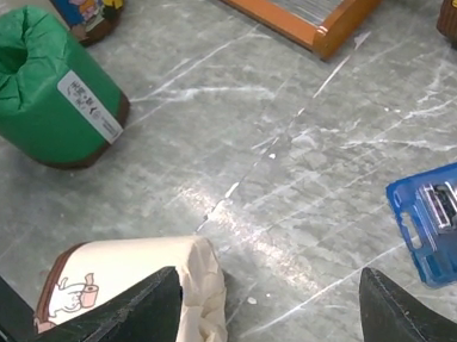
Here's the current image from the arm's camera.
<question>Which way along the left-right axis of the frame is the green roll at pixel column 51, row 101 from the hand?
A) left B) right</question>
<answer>A)</answer>
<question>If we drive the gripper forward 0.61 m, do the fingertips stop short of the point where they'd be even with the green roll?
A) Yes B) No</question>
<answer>B)</answer>
